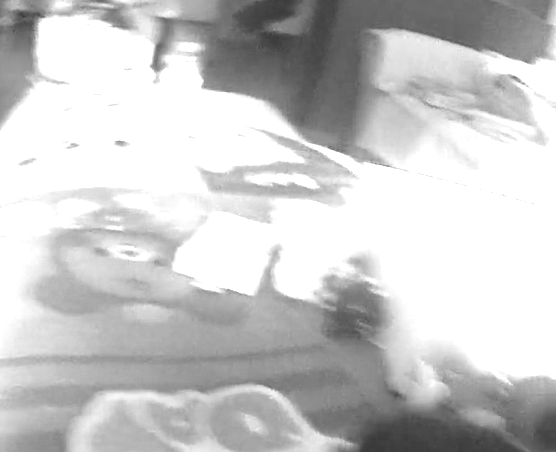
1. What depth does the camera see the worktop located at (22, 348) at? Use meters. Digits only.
0.273
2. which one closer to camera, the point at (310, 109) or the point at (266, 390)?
point at (266, 390)
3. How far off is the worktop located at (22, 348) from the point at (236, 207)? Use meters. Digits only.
0.254
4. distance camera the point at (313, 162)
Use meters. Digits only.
0.635
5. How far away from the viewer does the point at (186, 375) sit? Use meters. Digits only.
0.293
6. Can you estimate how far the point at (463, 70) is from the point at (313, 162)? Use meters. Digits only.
1.709
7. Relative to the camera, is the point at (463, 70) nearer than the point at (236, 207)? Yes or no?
no
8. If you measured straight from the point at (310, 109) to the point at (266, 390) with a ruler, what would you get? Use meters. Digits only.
2.258
